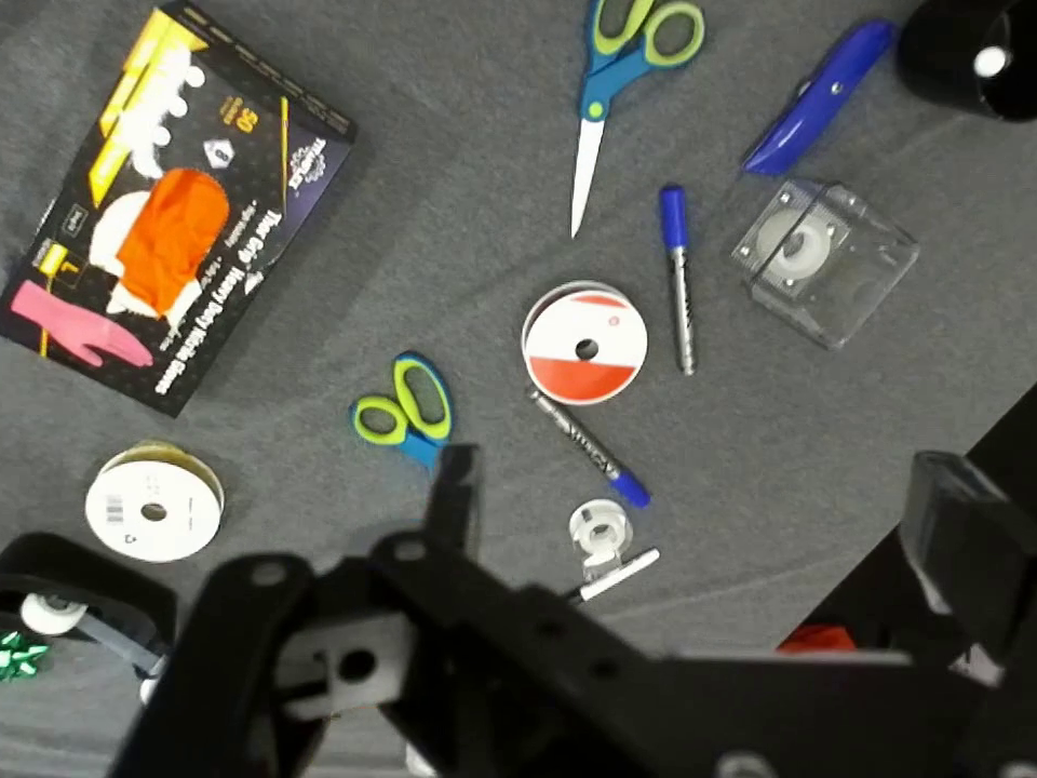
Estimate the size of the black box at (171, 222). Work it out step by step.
Actual size ≈ 24.6 cm
Edge pixels: (86, 374), (262, 60)
Size in the image = sqrt((262 - 86)^2 + (374 - 60)^2) = 360 px
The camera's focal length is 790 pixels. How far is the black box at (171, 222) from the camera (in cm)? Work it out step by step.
Depth = focal length * actual size / size in the image = 790 * 24.6 / 360 = 54.0 cm
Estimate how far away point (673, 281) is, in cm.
65.3
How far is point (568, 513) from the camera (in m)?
0.76
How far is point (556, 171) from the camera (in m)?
0.60
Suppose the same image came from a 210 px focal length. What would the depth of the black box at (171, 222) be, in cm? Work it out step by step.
Depth = focal length * actual size / size in the image = 210 * 24.6 / 360 = 14.3 cm
